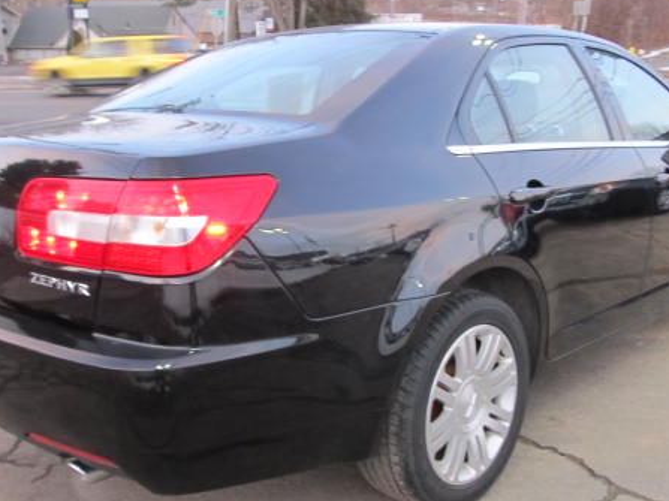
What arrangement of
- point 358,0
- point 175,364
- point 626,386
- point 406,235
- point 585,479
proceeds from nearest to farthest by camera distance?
point 175,364, point 406,235, point 585,479, point 626,386, point 358,0

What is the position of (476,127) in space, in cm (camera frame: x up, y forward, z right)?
(42, 270, 48)

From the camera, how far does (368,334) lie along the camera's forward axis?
2223 mm

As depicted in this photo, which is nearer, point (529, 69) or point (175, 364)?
point (175, 364)

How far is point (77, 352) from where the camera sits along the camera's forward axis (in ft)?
6.63

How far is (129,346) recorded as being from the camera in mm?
1979

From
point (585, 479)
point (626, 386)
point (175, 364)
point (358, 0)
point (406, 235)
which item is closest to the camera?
point (175, 364)

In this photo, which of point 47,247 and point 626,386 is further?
point 626,386

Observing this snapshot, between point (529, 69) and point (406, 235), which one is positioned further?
point (529, 69)

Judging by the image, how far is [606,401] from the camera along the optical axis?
3521 mm

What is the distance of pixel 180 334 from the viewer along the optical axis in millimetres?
1945

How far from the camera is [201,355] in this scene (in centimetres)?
195

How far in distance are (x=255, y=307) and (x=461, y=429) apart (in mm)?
972

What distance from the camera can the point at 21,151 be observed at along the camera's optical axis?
7.30 feet

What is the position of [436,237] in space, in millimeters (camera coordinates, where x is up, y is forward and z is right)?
(40, 2395, 308)

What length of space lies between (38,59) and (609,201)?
193 feet

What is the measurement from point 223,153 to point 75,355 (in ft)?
2.11

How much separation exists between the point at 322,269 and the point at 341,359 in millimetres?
263

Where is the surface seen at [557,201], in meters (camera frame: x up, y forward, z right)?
(0.18, 2.87, 0.81)

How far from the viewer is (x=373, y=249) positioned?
87.8 inches

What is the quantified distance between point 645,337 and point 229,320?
3.11 metres

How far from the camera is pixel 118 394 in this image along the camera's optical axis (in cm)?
194

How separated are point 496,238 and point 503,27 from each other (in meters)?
0.97
